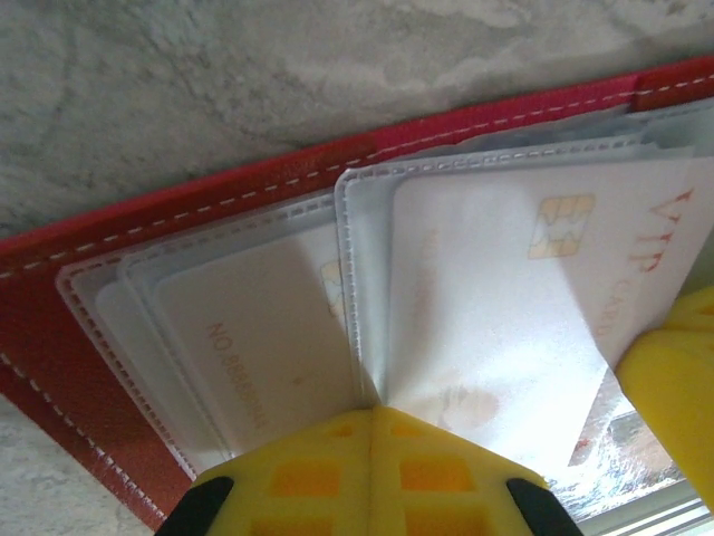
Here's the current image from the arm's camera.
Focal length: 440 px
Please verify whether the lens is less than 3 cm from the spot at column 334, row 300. No
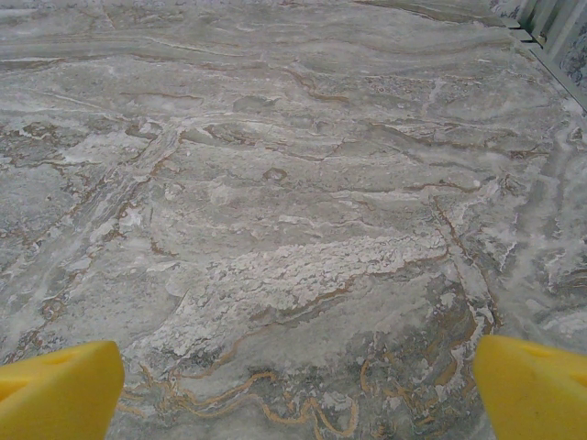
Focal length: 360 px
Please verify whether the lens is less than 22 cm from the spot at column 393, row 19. No
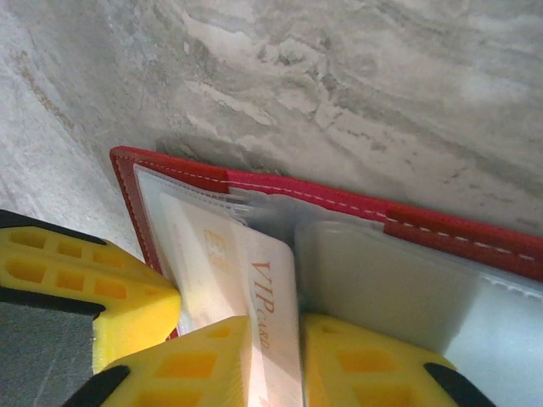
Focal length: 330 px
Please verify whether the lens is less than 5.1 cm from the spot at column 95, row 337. No
